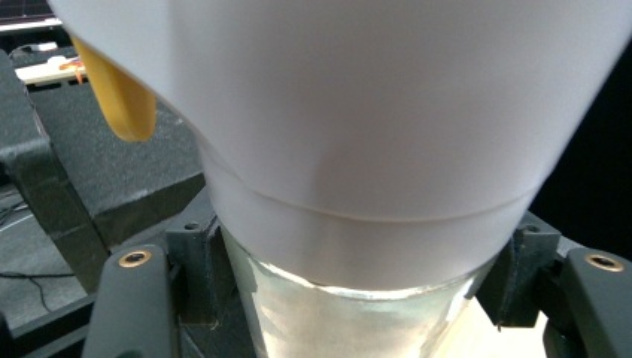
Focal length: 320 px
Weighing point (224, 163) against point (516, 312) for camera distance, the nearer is point (224, 163).
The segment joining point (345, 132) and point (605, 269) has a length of 6.5 cm.
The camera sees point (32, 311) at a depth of 116.3 cm.
